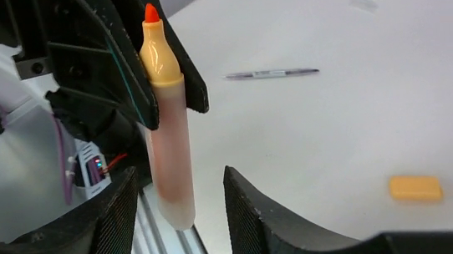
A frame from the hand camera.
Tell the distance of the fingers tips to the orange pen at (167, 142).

0.9 inches.

